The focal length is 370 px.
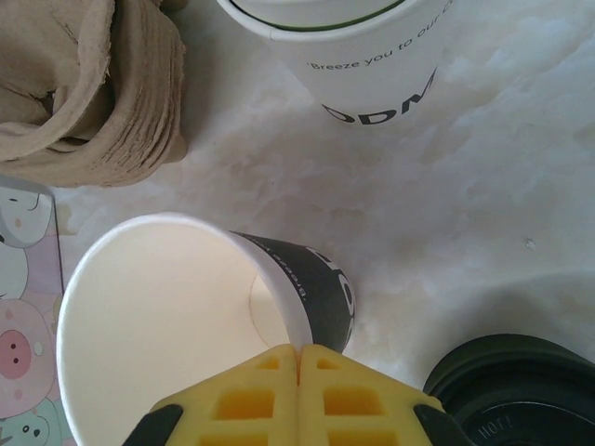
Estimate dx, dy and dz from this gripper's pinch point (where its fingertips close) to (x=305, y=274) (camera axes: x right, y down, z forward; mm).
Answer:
(2, -19, 33)

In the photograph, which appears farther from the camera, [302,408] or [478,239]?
[478,239]

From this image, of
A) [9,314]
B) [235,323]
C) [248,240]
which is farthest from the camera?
[9,314]

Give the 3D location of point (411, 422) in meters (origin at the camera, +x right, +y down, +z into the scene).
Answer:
(0.018, 0.032, 0.058)

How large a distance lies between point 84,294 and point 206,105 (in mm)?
156

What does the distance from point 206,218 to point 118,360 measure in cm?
11.2

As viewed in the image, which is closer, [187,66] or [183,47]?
[183,47]

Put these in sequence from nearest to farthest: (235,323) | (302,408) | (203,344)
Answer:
(302,408) < (203,344) < (235,323)

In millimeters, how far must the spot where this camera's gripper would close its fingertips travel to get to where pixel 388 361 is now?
112

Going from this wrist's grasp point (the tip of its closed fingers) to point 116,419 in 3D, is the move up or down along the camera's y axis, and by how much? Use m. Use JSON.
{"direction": "down", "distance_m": 0.030}

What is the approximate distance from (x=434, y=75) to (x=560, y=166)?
0.078 meters

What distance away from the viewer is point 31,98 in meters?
0.201

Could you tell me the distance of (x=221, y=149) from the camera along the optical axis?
23.1cm

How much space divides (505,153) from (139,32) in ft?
0.605

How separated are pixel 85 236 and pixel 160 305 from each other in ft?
0.488

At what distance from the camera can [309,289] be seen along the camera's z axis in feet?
0.389

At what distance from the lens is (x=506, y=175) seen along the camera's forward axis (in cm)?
18.1

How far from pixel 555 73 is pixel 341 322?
0.530ft

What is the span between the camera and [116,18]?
0.529 feet

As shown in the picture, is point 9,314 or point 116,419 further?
point 9,314

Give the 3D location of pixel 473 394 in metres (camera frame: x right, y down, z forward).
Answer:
(0.064, 0.061, 0.132)

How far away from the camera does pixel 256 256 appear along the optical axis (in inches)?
3.88

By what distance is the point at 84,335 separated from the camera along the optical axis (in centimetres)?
12.2

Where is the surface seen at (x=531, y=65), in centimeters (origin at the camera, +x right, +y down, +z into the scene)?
(11.8, -8.1, 18.2)

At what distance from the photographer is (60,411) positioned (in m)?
0.237

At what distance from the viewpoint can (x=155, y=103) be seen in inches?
6.80

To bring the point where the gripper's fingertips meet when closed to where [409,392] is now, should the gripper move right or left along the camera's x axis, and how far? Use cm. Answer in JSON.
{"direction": "right", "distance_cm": 2.0}
